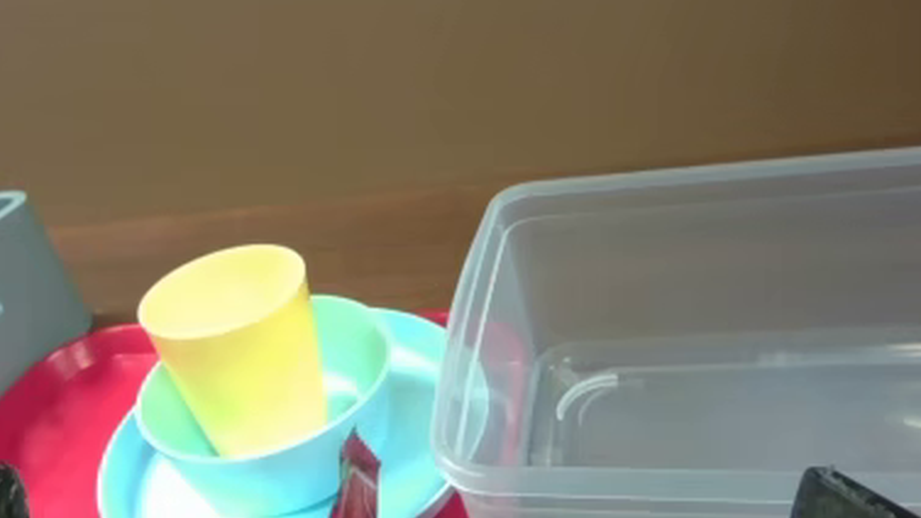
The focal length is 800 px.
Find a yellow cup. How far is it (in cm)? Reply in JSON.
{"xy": [238, 291], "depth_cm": 36.1}
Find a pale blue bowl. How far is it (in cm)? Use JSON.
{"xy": [260, 485], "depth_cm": 31.6}
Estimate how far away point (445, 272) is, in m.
0.514
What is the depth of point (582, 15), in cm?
56.4
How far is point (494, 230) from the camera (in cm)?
33.4
